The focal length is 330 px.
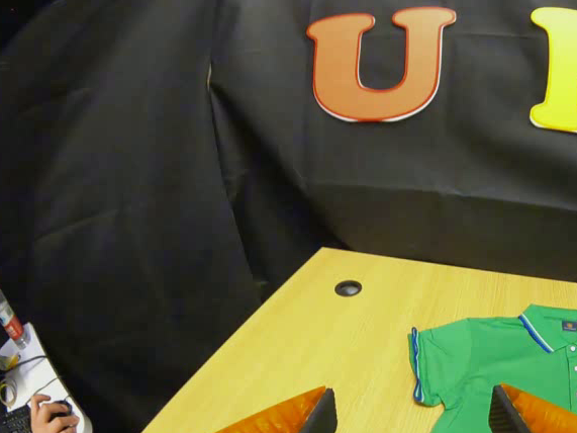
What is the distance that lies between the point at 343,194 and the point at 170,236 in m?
0.426

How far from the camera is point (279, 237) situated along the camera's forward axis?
2.813ft

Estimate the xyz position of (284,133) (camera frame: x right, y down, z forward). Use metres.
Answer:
(-0.021, -0.212, 0.723)

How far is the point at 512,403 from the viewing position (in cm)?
8.7

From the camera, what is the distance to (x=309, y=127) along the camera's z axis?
69.9 centimetres

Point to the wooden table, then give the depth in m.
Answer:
[301, 349], 0.487 m

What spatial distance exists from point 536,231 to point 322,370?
0.492m

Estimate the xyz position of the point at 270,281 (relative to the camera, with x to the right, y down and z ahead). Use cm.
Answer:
(-5.7, 20.5, 91.4)

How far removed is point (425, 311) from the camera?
1.666ft

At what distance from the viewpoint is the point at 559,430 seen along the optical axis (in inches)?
2.26

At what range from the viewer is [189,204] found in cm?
77.5

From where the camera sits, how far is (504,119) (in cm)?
46.1

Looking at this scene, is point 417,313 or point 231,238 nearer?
point 417,313

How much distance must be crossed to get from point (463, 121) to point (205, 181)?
0.591 meters

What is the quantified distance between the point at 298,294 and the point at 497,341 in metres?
0.395

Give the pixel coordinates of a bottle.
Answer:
(4,309)

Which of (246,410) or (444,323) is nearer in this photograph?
(246,410)

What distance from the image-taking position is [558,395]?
24.7 centimetres

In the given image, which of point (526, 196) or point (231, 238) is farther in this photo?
point (231, 238)
